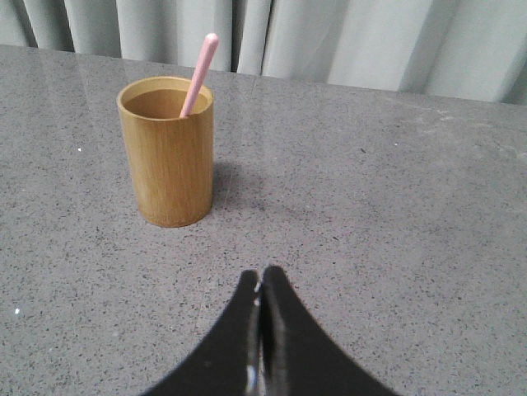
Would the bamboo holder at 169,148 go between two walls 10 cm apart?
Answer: yes
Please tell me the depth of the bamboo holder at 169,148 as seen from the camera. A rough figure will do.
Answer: 35 cm
